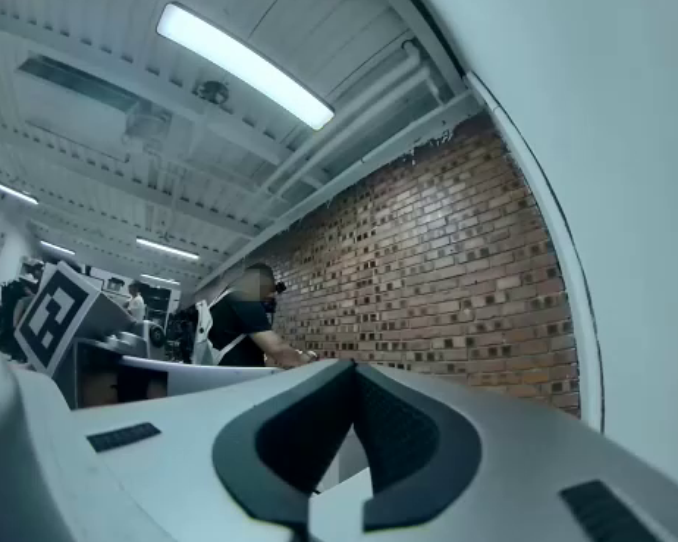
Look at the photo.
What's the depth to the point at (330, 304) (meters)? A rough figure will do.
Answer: That's 1.73m.
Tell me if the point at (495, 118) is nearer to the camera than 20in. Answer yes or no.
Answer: no
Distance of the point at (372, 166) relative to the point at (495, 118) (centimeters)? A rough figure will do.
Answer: Looks like 104cm.
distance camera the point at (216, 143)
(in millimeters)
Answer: About 1954mm from the camera.
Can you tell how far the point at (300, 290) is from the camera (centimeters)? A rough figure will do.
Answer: It's 210cm away.
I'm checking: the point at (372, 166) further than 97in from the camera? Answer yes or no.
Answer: no
